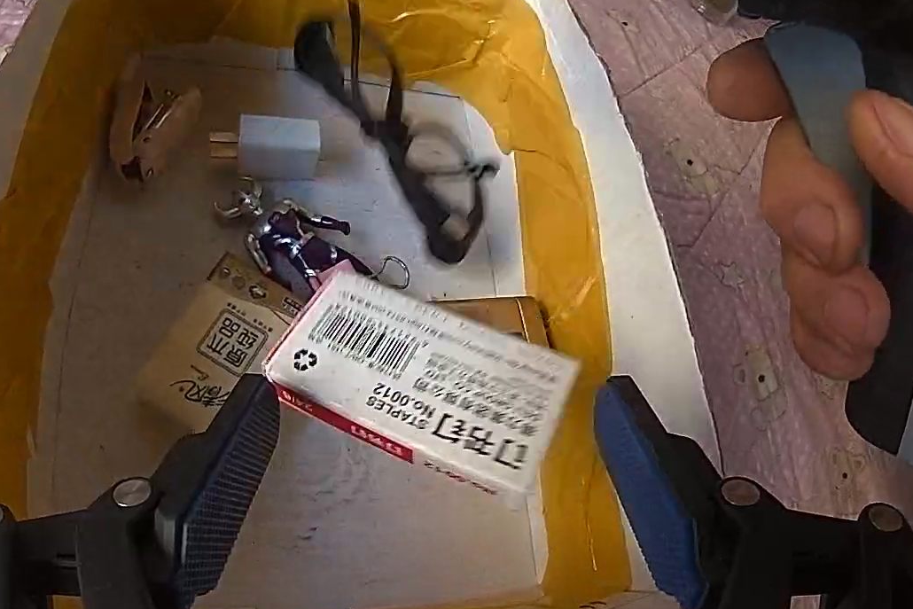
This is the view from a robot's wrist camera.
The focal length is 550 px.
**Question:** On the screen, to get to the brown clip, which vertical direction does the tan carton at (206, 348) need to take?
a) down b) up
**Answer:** b

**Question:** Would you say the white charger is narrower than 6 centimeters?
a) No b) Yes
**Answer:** b

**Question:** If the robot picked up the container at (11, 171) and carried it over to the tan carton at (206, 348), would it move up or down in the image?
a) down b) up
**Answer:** a

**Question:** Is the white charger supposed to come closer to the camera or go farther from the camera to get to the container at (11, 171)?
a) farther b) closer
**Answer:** b

